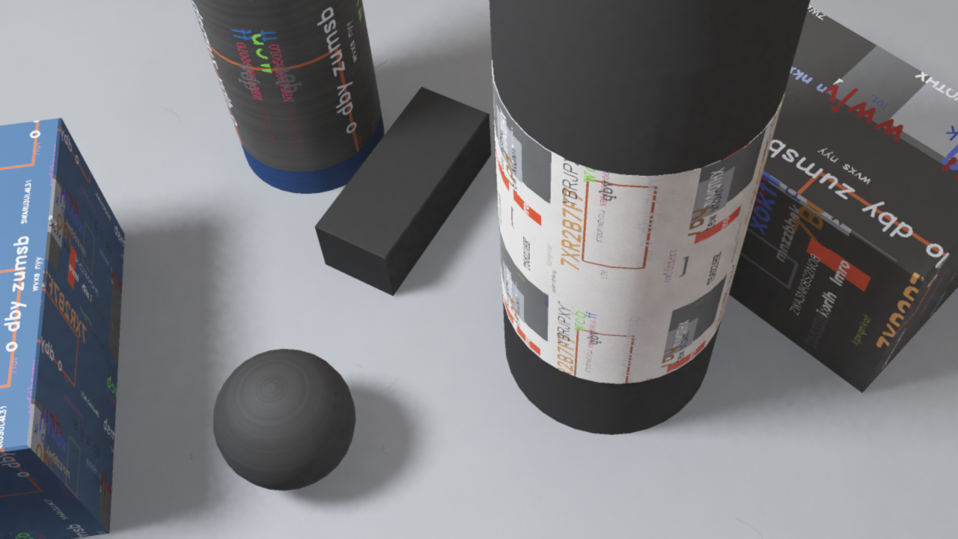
**Question:** distance from the ball at (284, 419) to the point at (804, 111)? A rough figure will do.
**Answer:** The distance is about 199mm.

**Question:** Checking: how far is the block at (405, 190) from my camera right now? A rough figure will do.
**Answer:** Looks like 426mm.

**Question:** So how far away from us is the point at (546, 74) in this picture? A rough figure will do.
**Answer:** Approximately 255mm.

**Question:** Range to the point at (489, 271)? A rough figure will do.
**Answer:** Its depth is about 437mm.

